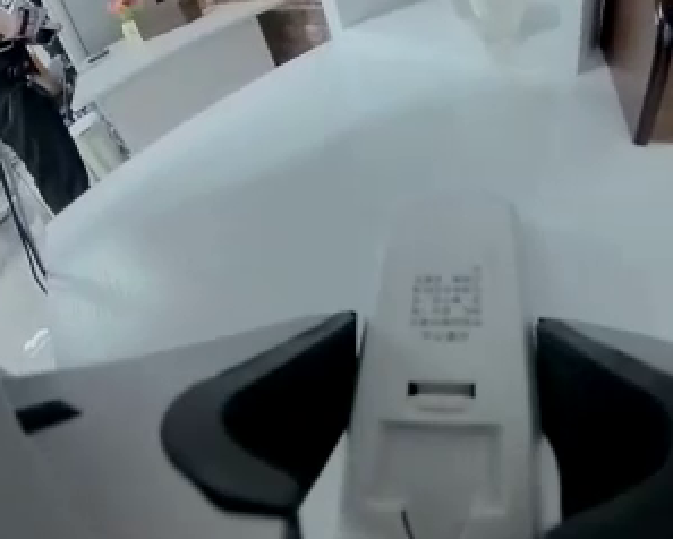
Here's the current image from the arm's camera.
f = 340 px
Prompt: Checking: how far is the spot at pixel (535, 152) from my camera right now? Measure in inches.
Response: 6.2

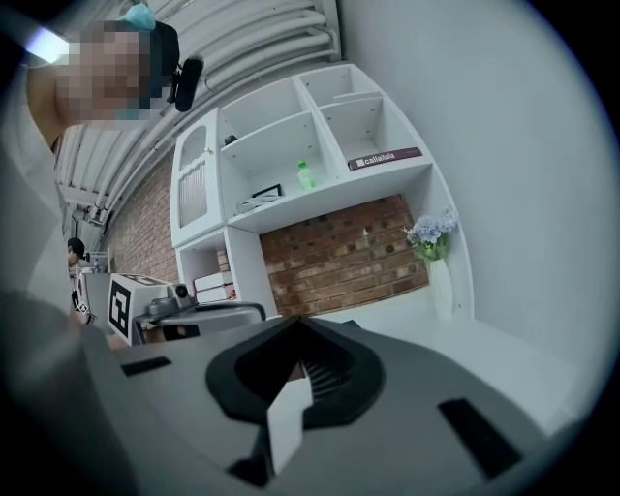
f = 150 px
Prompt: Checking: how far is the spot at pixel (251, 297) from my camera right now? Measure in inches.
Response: 18.8

